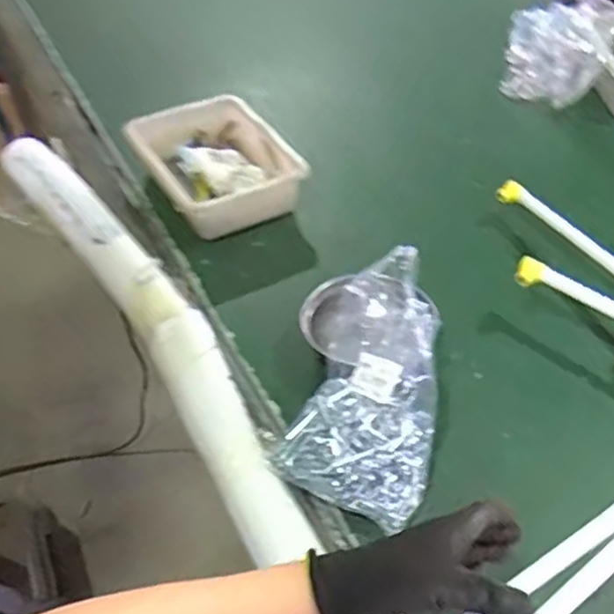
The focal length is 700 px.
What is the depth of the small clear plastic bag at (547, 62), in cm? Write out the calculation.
Edges: (504, 56), (609, 56)
Physical span ≈ 17.9 cm
Span in pixels = 609 − 504 = 105 px
Depth = focal length × physical span ÷ span in pixels = 700 × 17.9 ÷ 105 = 119.3 cm
